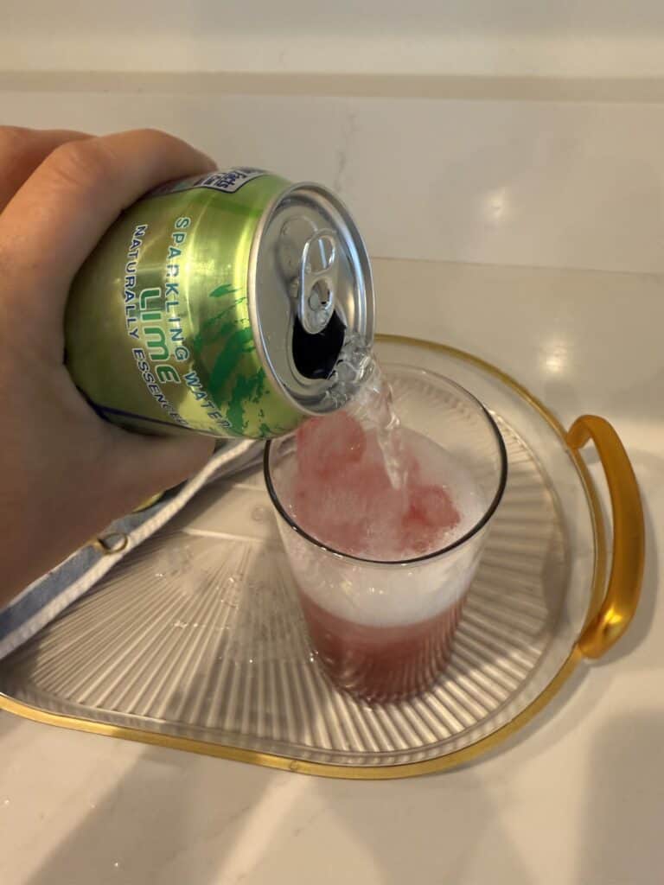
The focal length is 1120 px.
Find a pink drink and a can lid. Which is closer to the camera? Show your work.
Pink drink: pixel (382, 528), depth ≈ 35.8 cm
Can lid: pixel (309, 293), depth ≈ 29.8 cm
Depths: 29.8 < 35.8
Answer: can lid
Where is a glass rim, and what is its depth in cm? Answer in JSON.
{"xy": [422, 556], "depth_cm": 34.0}
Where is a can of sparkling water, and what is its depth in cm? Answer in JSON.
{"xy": [220, 308], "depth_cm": 27.9}
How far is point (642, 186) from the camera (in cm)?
45.9
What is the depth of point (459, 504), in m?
0.372
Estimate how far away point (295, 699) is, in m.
0.390
